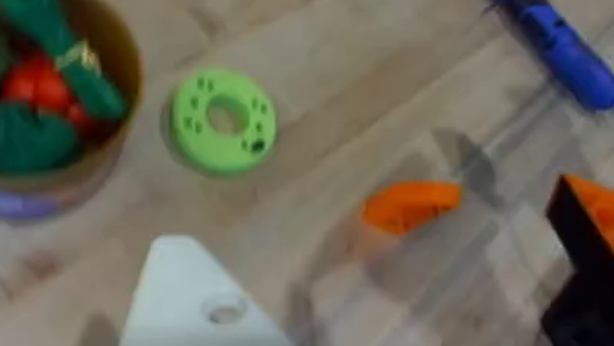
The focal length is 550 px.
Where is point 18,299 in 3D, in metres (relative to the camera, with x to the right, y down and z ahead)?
(-0.191, 0.084, 0.360)

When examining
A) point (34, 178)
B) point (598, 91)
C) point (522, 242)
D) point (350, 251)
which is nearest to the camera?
point (34, 178)

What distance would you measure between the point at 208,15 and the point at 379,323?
312mm

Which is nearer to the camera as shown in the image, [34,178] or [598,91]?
[34,178]

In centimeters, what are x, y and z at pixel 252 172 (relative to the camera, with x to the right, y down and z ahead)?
(-4.6, -0.1, 46.6)

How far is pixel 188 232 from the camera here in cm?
42.4

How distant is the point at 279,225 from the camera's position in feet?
1.505

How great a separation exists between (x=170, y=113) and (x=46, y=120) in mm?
124

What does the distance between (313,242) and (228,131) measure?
11.8cm

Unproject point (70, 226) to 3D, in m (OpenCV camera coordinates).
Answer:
(-0.169, 0.038, 0.390)

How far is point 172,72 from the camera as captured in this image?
467 mm

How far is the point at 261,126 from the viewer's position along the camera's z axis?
0.463m

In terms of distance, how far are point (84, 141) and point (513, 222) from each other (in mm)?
420

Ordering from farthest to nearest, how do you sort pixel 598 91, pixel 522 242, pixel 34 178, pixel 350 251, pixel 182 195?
pixel 598 91, pixel 522 242, pixel 350 251, pixel 182 195, pixel 34 178

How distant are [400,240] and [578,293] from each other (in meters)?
0.196

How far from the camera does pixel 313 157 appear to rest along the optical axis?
49.7cm

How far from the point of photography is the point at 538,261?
564 mm

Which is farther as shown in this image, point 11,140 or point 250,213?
point 250,213

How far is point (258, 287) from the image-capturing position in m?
0.432

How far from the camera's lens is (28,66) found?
0.361m

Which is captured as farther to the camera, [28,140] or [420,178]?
[420,178]

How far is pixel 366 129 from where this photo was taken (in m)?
0.533

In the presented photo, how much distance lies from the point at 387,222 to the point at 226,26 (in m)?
0.230
